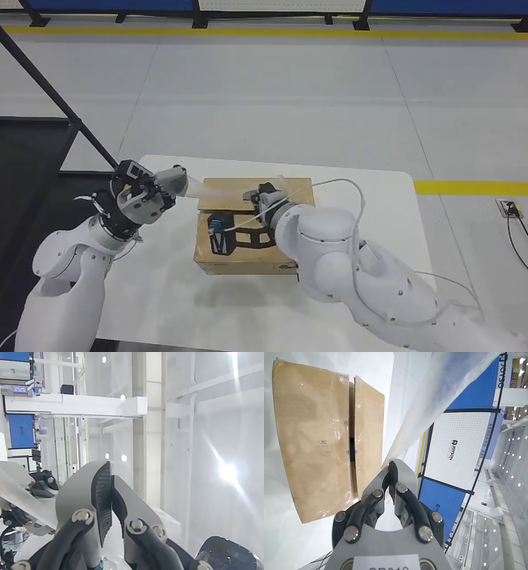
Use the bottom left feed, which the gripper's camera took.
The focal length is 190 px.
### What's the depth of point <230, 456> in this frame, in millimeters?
4557 mm

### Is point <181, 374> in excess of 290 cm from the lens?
yes

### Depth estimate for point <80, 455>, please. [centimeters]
773.4 cm

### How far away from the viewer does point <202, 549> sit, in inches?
21.4 in

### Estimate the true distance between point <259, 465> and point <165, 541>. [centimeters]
478.3 cm

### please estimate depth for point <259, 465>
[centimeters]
407.2 cm

